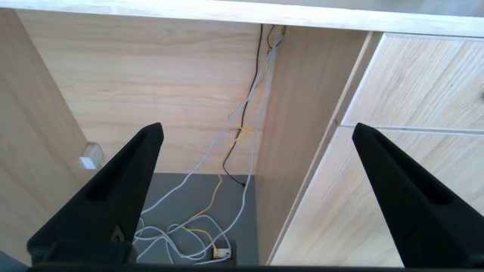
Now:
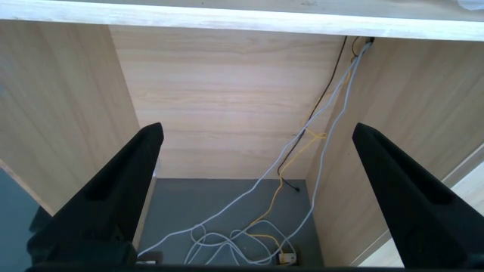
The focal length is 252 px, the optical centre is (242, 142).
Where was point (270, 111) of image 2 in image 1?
[203, 104]
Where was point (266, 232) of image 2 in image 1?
[203, 227]
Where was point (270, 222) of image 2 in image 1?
[210, 217]
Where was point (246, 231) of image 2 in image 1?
[184, 226]
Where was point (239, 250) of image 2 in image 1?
[173, 244]
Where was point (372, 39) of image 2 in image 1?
[284, 30]
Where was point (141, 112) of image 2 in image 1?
[72, 104]
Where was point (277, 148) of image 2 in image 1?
[218, 143]
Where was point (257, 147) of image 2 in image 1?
[198, 141]
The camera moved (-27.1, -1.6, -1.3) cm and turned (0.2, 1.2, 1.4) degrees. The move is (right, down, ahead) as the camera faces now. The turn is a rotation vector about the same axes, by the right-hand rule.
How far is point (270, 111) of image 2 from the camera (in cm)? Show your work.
Same point in image 1: (203, 104)
Lens distortion: small
With the camera's turn undone = (203, 104) rotated by (-0.2, -1.2, -1.4) degrees = (197, 106)
Parallax in x = 197 - 270 = -73 px
Pixels from centre = 197 - 242 = -45 px
Depth = (focal length * move right - pixels from centre * move ahead) / parallax = (252 * (-27.1) - (-45) * (-1.3)) / (-73) = (-6829.2 - 58.5) / (-73) = -6887.7 / (-73) = 94.4 cm
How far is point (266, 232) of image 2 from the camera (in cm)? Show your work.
Same point in image 1: (203, 227)
Lens distortion: small
With the camera's turn undone = (203, 227) rotated by (-0.2, -1.2, -1.4) degrees = (200, 229)
Parallax in x = 200 - 266 = -66 px
Pixels from centre = 200 - 242 = -42 px
Depth = (focal length * move right - pixels from centre * move ahead) / parallax = (252 * (-27.1) - (-42) * (-1.3)) / (-66) = (-6829.2 - 54.6) / (-66) = -6883.8 / (-66) = 104.3 cm
